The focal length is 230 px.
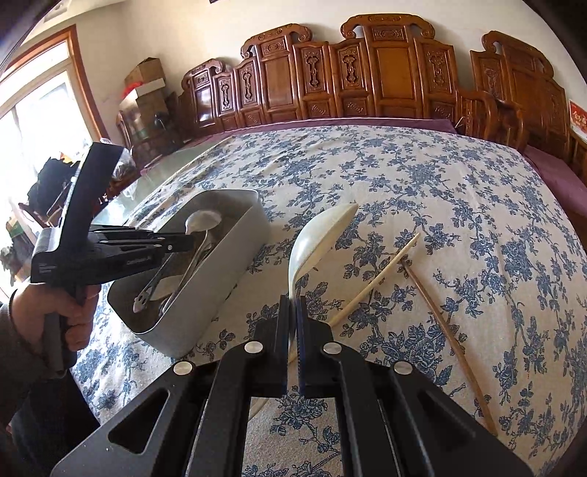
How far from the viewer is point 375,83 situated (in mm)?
903

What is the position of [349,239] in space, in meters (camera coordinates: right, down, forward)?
(0.065, -0.010, 0.249)

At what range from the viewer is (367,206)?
0.934 feet

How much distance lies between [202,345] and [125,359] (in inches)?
4.53

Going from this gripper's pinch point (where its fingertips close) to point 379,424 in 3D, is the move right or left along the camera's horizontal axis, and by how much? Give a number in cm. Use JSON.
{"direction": "right", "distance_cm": 2.1}

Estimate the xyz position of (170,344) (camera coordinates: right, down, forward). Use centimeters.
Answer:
(-10.8, 8.6, 16.5)

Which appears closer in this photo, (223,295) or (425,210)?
(223,295)

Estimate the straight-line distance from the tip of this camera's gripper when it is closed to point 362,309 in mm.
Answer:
83

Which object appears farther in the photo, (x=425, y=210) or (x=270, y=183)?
(x=270, y=183)

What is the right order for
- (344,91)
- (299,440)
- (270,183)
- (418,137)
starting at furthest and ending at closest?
(344,91) > (418,137) > (270,183) > (299,440)

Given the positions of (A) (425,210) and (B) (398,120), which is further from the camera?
(B) (398,120)

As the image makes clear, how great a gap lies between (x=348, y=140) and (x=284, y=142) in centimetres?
17.4

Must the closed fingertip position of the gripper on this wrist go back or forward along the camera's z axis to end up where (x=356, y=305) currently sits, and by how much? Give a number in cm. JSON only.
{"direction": "forward", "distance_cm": 5.9}

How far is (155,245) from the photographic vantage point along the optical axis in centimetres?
16.6

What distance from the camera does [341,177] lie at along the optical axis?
13.88 inches

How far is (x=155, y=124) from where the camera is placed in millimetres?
1477

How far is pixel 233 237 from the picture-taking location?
220mm

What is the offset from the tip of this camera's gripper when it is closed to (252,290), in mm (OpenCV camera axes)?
(-42, 8, 98)

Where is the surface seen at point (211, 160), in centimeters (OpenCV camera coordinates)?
(-23.1, -25.0, 58.8)

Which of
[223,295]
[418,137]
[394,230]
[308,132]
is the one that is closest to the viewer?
[223,295]

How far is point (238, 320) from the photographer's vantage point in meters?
0.204

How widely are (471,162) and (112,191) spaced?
6.571 feet

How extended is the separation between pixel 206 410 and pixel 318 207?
284mm

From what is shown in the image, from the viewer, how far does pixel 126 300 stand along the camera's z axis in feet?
0.714

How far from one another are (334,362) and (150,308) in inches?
10.10

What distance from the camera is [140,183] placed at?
2.332ft

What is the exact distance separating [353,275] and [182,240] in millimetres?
183
